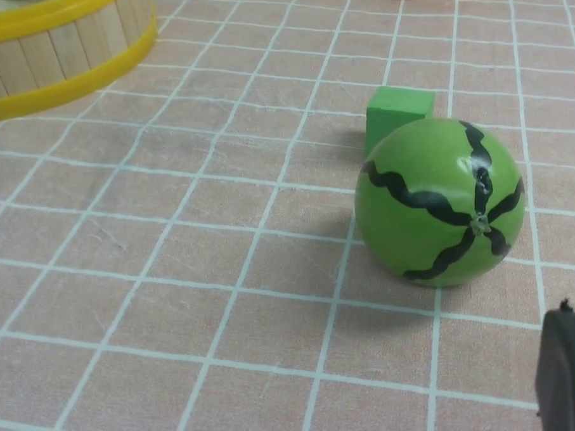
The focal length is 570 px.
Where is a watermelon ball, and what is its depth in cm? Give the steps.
Position in the image: (440, 201)
Endpoints: (355, 202), (525, 202)
Span in the image = 525 − 355 = 170 px
True span ≈ 7.4 cm
Distance = focal length × true span / span in the image = 570 × 7.4 / 170 = 24.8 cm
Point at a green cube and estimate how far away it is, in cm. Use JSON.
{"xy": [398, 106], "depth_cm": 32.9}
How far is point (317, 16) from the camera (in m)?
0.501
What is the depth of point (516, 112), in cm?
38.9
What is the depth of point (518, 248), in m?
0.300
